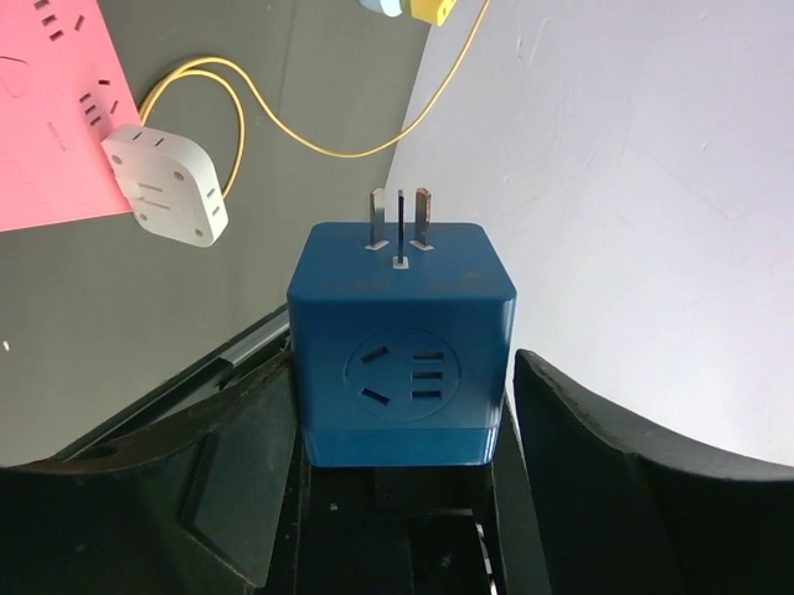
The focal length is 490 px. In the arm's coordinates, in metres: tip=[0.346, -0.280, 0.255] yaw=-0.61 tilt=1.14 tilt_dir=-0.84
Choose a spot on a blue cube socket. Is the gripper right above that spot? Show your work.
Blue cube socket: pixel (401, 350)
Spot straight below the gripper: (406, 360)
Offset right in the picture ≈ -0.006 m
Offset up in the picture ≈ 0.024 m
Picture right, in the arm's axes = (cos(yaw), sin(yaw)) = (cos(-0.61), sin(-0.61)) = (0.820, -0.573)
Picture up, in the arm's axes = (-sin(yaw), cos(yaw)) = (0.573, 0.820)
Move = offset right × picture right + offset up × picture up = -0.006 × (0.820, -0.573) + 0.024 × (0.573, 0.820) = (0.009, 0.023) m
Goal = tip + move = (0.346, -0.280) + (0.009, 0.023) = (0.355, -0.257) m
Length of the move = √(0.009² + 0.023²) = 0.025 m
Lined up (within 0.02 m)? 0.025 ≥ 0.02, so no
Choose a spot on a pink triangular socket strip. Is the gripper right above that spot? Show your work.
Pink triangular socket strip: pixel (65, 92)
Spot straight below the gripper: (406, 360)
Offset right in the picture ≈ 0.053 m (as if seen from straight overhead; perspective puts the point's pixel left of the landing spot)
Offset up in the picture ≈ -0.004 m
Picture right, in the arm's axes = (cos(yaw), sin(yaw)) = (cos(-0.61), sin(-0.61)) = (0.820, -0.573)
Picture up, in the arm's axes = (-sin(yaw), cos(yaw)) = (0.573, 0.820)
Move = offset right × picture right + offset up × picture up = 0.053 × (0.820, -0.573) + (-0.004) × (0.573, 0.820) = (0.041, -0.034) m
Goal = tip + move = (0.346, -0.280) + (0.041, -0.034) = (0.387, -0.314) m
Length of the move = √(0.041² + (-0.034)²) = 0.053 m
Lined up (within 0.02 m)? 0.053 ≥ 0.02, so no
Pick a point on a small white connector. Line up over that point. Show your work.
Small white connector: pixel (166, 176)
Spot straight below the gripper: (406, 360)
Offset right in the picture ≈ 0.053 m (as if seen from straight overhead; perspective puts the point's pixel left of the landing spot)
Offset up in the picture ≈ -0.045 m (as if seen from straight overhead; perspective puts the point's pixel above the landing spot)
Picture right, in the arm's axes = (cos(yaw), sin(yaw)) = (cos(-0.61), sin(-0.61)) = (0.820, -0.573)
Picture up, in the arm's axes = (-sin(yaw), cos(yaw)) = (0.573, 0.820)
Move = offset right × picture right + offset up × picture up = 0.053 × (0.820, -0.573) + (-0.045) × (0.573, 0.820) = (0.018, -0.067) m
Goal = tip + move = (0.346, -0.280) + (0.018, -0.067) = (0.364, -0.347) m
Length of the move = √(0.018² + (-0.067)²) = 0.069 m
Lined up before the move (within 0.02 m)? 0.069 ≥ 0.02, so no
